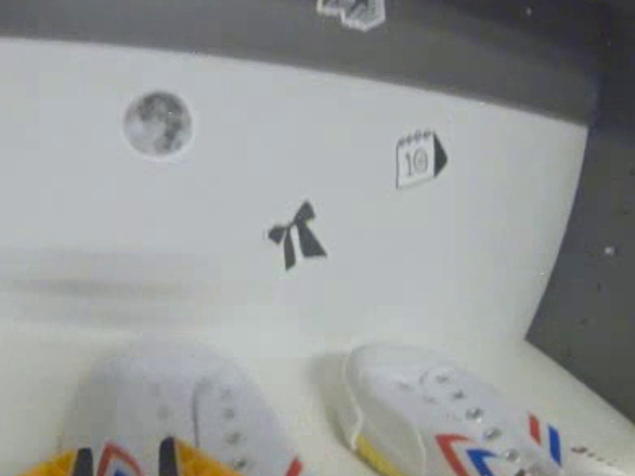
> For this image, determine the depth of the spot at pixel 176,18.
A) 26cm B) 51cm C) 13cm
A) 26cm
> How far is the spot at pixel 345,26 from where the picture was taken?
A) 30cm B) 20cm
A) 30cm
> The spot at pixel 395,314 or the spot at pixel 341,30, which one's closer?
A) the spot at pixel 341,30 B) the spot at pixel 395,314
A) the spot at pixel 341,30
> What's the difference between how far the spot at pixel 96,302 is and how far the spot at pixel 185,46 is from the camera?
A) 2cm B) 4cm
B) 4cm
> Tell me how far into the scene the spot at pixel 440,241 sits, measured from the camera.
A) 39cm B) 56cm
A) 39cm
